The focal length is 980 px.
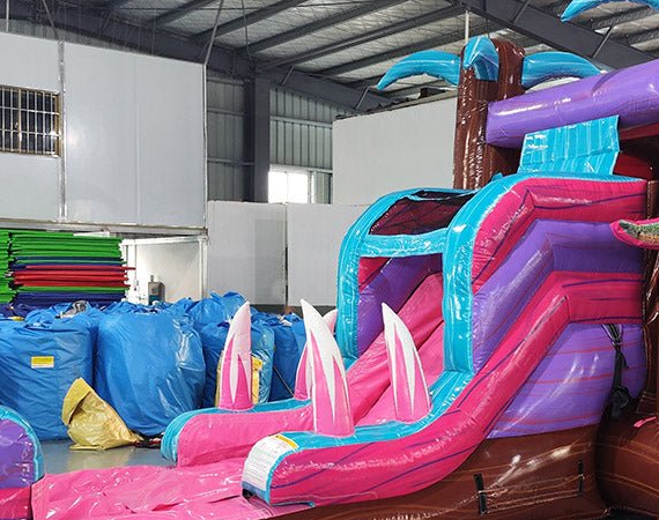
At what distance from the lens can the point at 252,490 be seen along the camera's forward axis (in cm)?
333

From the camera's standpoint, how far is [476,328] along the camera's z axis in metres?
3.70

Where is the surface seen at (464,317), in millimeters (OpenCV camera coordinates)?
(517, 219, 3721)

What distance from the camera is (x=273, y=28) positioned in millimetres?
14506

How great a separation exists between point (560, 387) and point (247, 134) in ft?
46.2

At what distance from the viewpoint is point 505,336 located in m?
3.75

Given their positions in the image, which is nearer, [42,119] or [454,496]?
[454,496]

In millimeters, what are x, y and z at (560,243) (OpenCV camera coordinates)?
(938, -69, 3914)

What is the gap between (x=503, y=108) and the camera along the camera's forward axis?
5.23 m

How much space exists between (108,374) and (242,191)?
11.8m

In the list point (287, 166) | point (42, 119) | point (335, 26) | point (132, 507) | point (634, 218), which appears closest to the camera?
point (132, 507)

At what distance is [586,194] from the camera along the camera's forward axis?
398 centimetres

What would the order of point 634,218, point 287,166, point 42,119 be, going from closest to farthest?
point 634,218 → point 42,119 → point 287,166

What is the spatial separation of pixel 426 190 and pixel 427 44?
1003 cm

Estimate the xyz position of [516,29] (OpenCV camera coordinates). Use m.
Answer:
(2.16, -2.67, 11.20)

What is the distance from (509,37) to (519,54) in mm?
8212

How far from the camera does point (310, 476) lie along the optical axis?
3.26 m

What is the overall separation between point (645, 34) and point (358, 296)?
892cm

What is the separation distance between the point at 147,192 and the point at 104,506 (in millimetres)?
7087

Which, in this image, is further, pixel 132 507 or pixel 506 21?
pixel 506 21

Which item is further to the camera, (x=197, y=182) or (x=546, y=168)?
(x=197, y=182)

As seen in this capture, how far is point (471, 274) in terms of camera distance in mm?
3701

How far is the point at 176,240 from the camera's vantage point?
36.8 feet
